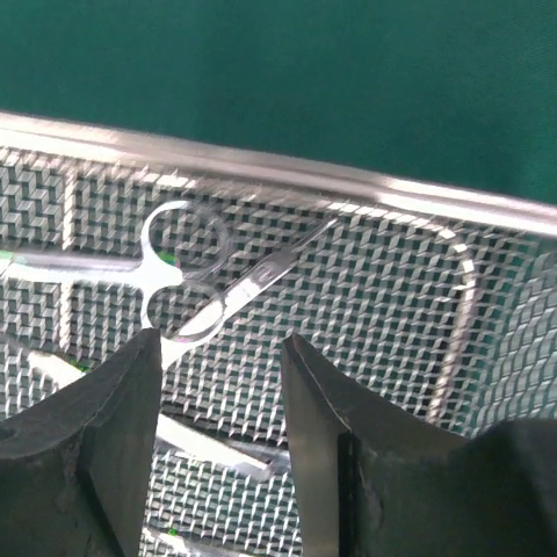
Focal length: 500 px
Side of the green cloth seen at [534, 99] with respect to the end effector: left or right? Answer in a sentence.
Answer: From the hand's current position, the green cloth is to the right.
What's the approach-axis offset to the green cloth from the fingertips? Answer in centimeters. No need to be exact. Answer in a sentence.
Answer: Looking down the gripper's axis, the fingertips are behind the green cloth by 7 cm.
